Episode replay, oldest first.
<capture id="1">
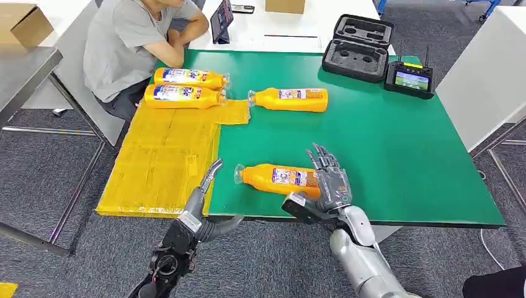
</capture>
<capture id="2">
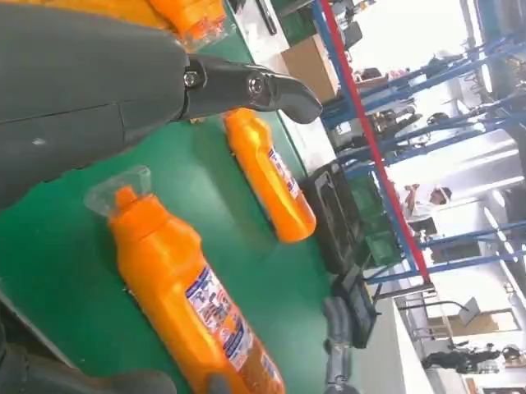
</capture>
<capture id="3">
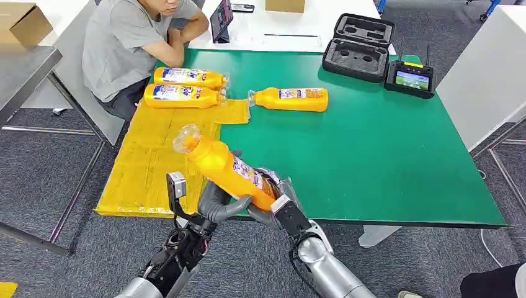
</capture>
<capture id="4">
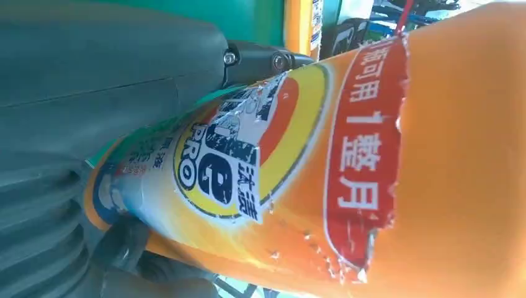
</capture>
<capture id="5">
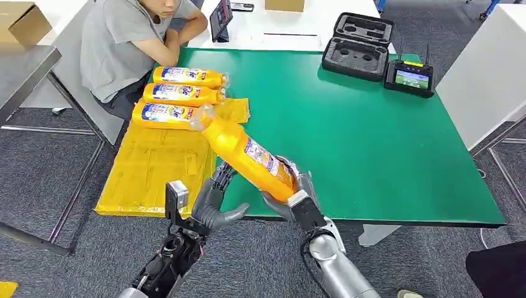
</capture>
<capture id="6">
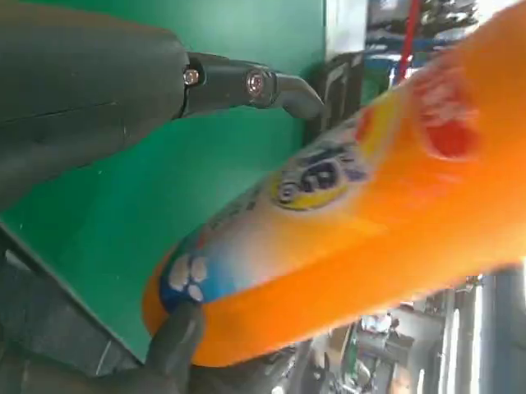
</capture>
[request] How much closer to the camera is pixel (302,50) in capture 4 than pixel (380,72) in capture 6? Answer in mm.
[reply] 2347 millimetres.
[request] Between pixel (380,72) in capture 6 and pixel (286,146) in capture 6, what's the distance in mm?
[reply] About 2397 millimetres.
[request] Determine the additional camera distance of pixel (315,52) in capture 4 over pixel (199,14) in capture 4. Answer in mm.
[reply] About 204 millimetres.
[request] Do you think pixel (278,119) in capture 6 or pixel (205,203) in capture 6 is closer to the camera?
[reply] Pixel (205,203) in capture 6.
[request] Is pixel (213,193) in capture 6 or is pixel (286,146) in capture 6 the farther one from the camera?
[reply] Pixel (286,146) in capture 6.
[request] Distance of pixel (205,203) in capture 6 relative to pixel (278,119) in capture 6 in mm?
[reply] About 275 millimetres.
